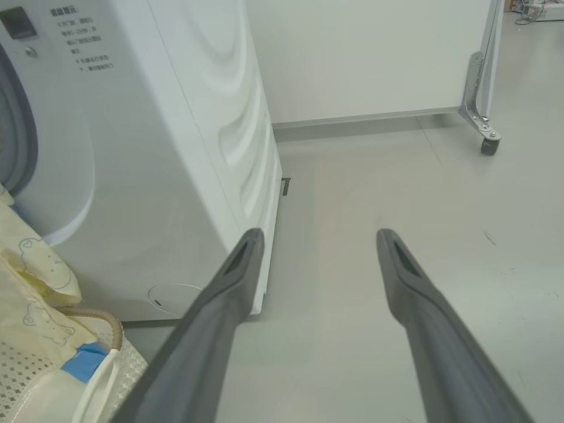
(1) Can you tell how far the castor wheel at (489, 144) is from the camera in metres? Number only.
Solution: 0.756
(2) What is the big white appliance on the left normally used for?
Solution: Washing clothes
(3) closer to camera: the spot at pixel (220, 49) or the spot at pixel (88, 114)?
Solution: spot at pixel (88, 114)
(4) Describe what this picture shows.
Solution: Two grey gripper fingers point over a pale floor, with a white front-loading washing machine and a basket holding yellow patterned fabric on the left, and a white panel on a wheeled stand behind.
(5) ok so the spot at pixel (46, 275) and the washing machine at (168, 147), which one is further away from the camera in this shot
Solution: spot at pixel (46, 275)
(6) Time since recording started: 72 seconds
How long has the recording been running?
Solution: The recording has been running for 72 seconds.
